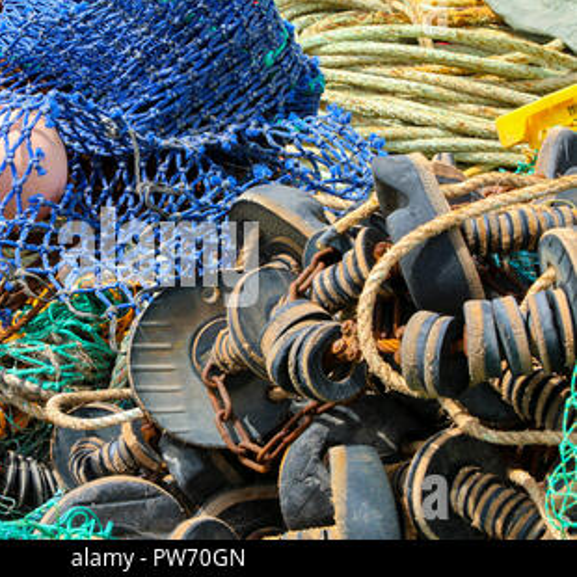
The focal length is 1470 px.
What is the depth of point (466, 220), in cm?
244.1
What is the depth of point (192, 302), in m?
2.887
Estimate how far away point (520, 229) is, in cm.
244.8
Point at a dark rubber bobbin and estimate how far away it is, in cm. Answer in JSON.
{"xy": [181, 376], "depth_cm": 281.8}
